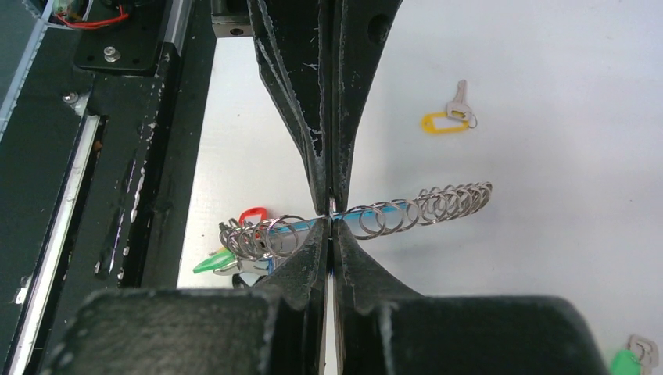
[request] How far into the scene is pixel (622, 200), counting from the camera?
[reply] 12.6 inches
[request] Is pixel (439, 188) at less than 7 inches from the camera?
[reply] no
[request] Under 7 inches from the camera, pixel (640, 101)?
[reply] no
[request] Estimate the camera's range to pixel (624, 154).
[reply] 13.3 inches
